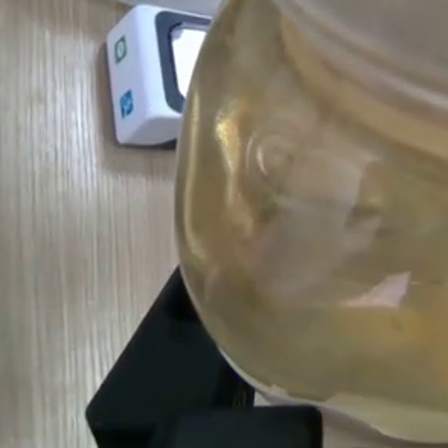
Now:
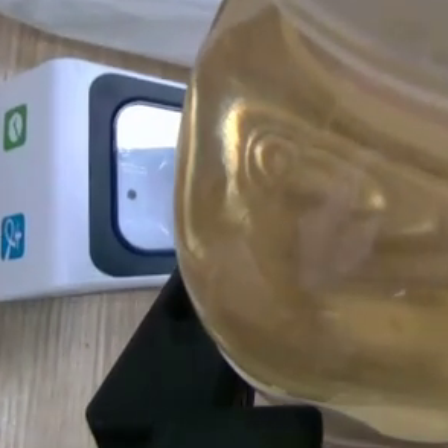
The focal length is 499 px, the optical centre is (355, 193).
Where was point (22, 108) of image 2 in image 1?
[122, 38]
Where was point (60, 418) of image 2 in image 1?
[163, 218]
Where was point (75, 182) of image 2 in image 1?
[153, 66]
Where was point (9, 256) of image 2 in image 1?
[126, 114]
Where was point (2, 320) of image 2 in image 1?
[126, 160]
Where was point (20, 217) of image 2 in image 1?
[129, 92]
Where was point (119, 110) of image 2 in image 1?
[171, 30]
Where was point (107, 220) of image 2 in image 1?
[171, 79]
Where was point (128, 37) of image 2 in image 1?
[175, 0]
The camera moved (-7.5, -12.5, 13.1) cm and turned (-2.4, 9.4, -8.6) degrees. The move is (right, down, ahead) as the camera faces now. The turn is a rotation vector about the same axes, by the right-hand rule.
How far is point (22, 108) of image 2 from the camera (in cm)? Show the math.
Same point in image 1: (122, 38)
Lens distortion: small
Without the rotation = (122, 38) rotated by (2.4, -9.4, 8.6) degrees = (40, -45)
Parallax in y = -45 - 108 = -153 px
Pixels from centre = -45 - 193 = -238 px
Depth = (focal length * move down - pixels from centre * move ahead) / parallax = (499 * (-12.5) - (-238) * 13.1) / (-153) = (-6237.5 - (-3117.8)) / (-153) = -3119.7 / (-153) = 20.4 cm
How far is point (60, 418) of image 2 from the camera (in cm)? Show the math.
Same point in image 1: (163, 218)
Lens distortion: small
Without the rotation = (163, 218) rotated by (2.4, -9.4, 8.6) degrees = (62, 160)
Parallax in y = 160 - 418 = -258 px
Pixels from centre = 160 - 193 = -33 px
Depth = (focal length * move down - pixels from centre * move ahead) / parallax = (499 * (-12.5) - (-33) * 13.1) / (-258) = (-6237.5 - (-432.3)) / (-258) = -5805.2 / (-258) = 22.5 cm
